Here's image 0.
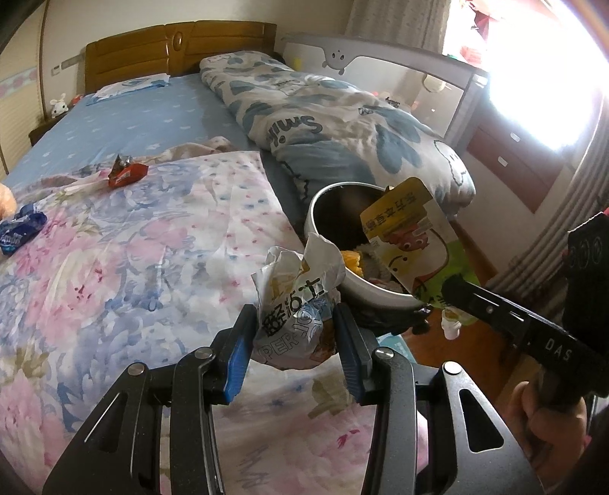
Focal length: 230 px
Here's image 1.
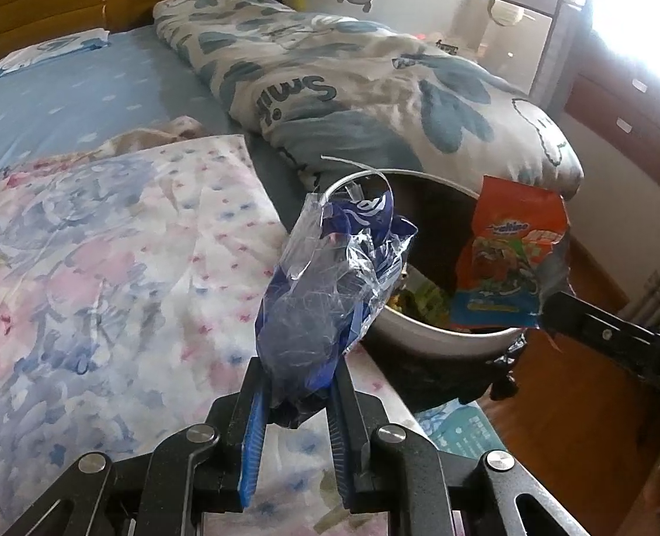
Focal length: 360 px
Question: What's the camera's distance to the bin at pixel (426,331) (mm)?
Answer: 213

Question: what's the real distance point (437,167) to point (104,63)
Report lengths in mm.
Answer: 1289

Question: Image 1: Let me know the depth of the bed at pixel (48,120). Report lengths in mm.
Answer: 608

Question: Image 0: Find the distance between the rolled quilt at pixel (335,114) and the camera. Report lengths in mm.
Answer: 456

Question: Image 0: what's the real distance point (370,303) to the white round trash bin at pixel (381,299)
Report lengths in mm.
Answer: 12

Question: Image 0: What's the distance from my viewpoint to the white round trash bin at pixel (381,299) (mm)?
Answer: 218

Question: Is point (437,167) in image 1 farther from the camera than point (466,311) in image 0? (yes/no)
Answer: Yes.

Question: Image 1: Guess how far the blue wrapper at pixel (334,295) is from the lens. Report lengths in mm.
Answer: 107

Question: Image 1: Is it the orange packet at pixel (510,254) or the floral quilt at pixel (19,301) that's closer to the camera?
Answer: orange packet

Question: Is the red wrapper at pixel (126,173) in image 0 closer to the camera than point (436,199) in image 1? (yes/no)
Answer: Yes.

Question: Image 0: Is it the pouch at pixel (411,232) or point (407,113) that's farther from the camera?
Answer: point (407,113)

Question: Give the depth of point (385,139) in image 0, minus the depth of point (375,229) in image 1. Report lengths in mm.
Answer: 303

